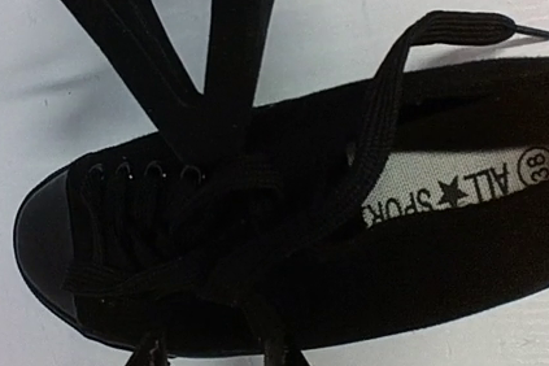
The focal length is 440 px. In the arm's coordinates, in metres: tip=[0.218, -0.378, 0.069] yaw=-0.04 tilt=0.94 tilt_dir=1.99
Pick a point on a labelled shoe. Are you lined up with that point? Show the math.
Labelled shoe: at (392, 203)
Spot straight below the gripper: (320, 318)
Gap right in the image ≈ 0.034 m
Gap up in the image ≈ 0.036 m
Image right, in the arm's axes = (cos(yaw), sin(yaw)) = (cos(-0.04), sin(-0.04)) = (0.999, -0.040)
Image up, in the arm's axes = (-sin(yaw), cos(yaw)) = (0.040, 0.999)
Move = gap right · image right + gap up · image up = 0.034 · (0.999, -0.040) + 0.036 · (0.040, 0.999) = (0.035, 0.035) m
New position = tip + move = (0.218, -0.378) + (0.035, 0.035) = (0.253, -0.343) m
Distance to move = √(0.035² + 0.035²) = 0.049 m
Lined up (within 0.02 m)? 0.049 ≥ 0.02, so no
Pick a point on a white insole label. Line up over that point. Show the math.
White insole label: at (418, 181)
Spot straight below the gripper: (320, 318)
Gap right in the image ≈ 0.042 m
Gap up in the image ≈ 0.042 m
Image right, in the arm's axes = (cos(yaw), sin(yaw)) = (cos(-0.04), sin(-0.04)) = (0.999, -0.040)
Image up, in the arm's axes = (-sin(yaw), cos(yaw)) = (0.040, 0.999)
Move = gap right · image right + gap up · image up = 0.042 · (0.999, -0.040) + 0.042 · (0.040, 0.999) = (0.044, 0.040) m
New position = tip + move = (0.218, -0.378) + (0.044, 0.040) = (0.262, -0.338) m
Distance to move = √(0.044² + 0.040²) = 0.059 m
Lined up already (within 0.02 m)? 0.059 ≥ 0.02, so no
